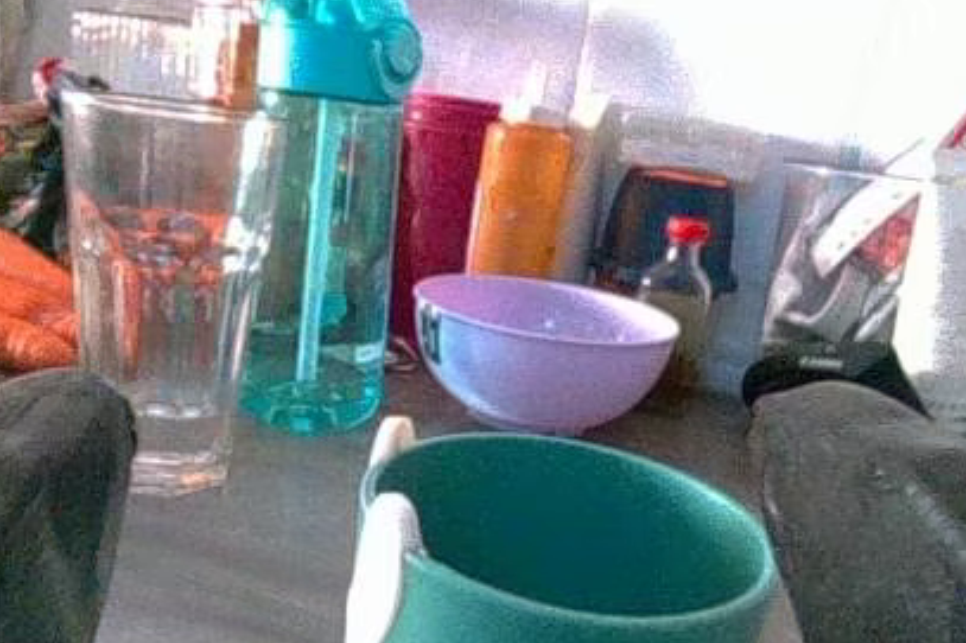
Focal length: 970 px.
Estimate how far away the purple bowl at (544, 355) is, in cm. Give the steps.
Real size ≈ 12.2 cm
Edge pixels: (419, 342), (662, 369)
Size in pixels = √((662 - 419)² + (369 - 342)²) = 244 px
Depth = focal length · real size / size in pixels = 970 · 12.2 / 244 = 48.5 cm
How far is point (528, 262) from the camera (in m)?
0.577
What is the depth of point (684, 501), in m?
0.208
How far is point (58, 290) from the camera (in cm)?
52.8
